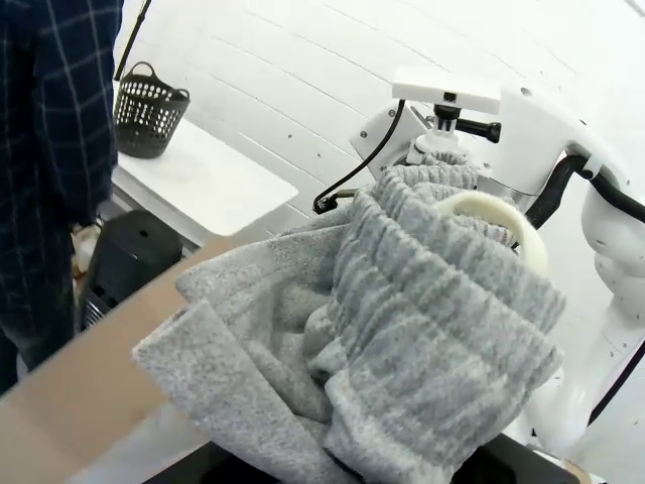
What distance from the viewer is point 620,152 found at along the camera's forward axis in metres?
1.301

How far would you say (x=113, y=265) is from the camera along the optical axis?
3.728ft

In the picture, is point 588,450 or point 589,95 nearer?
point 589,95

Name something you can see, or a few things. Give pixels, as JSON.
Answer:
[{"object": "band", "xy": [443, 273]}]

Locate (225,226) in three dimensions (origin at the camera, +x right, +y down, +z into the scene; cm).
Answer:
(-24.1, -5.1, 90.0)

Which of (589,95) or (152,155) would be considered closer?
(152,155)

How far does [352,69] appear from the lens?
4.858 ft

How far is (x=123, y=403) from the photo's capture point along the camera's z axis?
419mm

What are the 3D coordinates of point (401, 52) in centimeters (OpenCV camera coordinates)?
(35.6, -84.9, 141.8)

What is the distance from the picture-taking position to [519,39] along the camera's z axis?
1260 millimetres

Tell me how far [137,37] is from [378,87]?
135.2 centimetres

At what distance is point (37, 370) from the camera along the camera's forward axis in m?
0.375

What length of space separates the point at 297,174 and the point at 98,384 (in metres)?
1.385

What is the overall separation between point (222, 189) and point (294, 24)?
0.951 metres

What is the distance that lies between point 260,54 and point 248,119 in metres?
0.318

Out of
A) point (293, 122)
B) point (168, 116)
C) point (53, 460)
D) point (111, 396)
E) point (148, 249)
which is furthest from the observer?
point (293, 122)

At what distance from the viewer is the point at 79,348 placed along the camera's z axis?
44.4 centimetres

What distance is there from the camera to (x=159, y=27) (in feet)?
5.131
